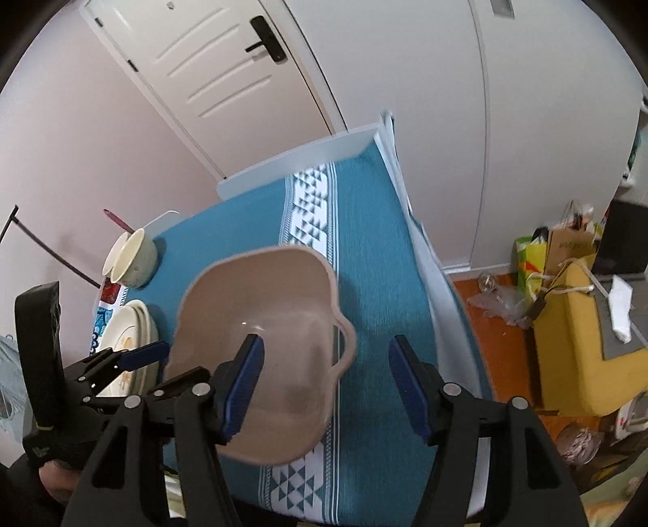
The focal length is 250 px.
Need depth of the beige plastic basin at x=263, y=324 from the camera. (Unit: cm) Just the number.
21.2
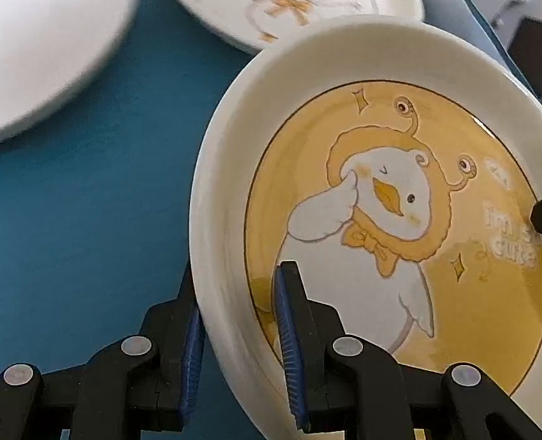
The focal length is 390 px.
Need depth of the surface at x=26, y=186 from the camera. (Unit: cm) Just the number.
19.1
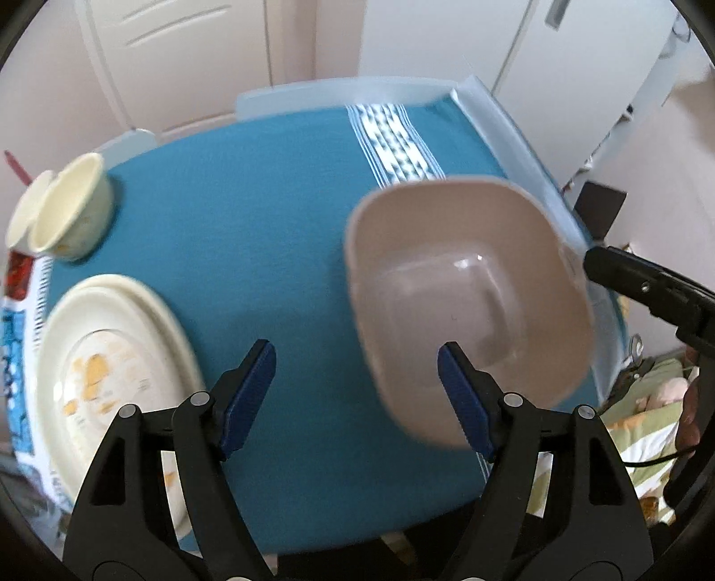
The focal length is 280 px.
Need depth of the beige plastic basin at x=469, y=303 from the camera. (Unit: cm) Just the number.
20.4
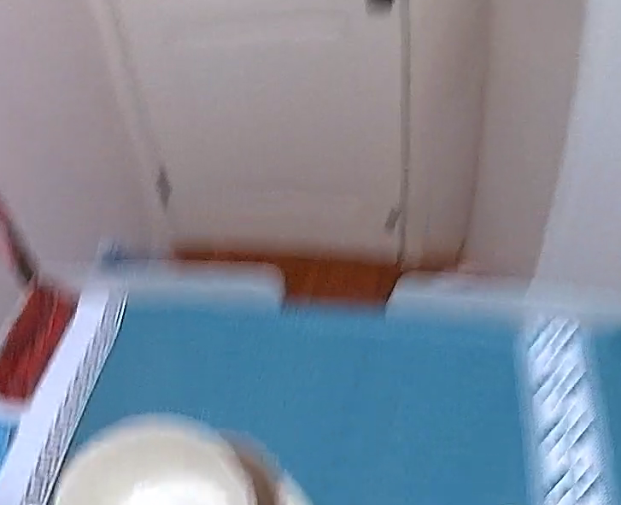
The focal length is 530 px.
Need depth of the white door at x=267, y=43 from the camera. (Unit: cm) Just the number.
131.4
